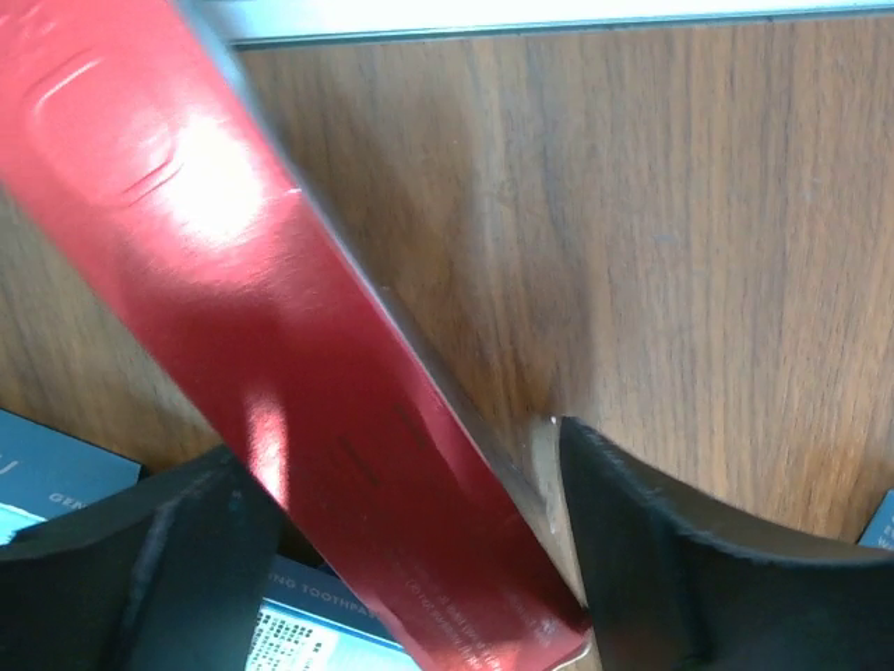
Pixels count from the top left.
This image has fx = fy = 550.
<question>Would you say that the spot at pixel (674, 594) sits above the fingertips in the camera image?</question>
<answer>No.</answer>
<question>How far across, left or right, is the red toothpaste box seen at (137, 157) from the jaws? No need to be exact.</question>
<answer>Roughly 4 cm left for the red toothpaste box seen at (137, 157).</answer>
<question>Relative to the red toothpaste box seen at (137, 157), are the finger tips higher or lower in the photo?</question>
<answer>The finger tips are lower in the photo.</answer>
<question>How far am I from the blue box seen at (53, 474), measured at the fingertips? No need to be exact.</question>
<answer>Looks like 9 cm.</answer>
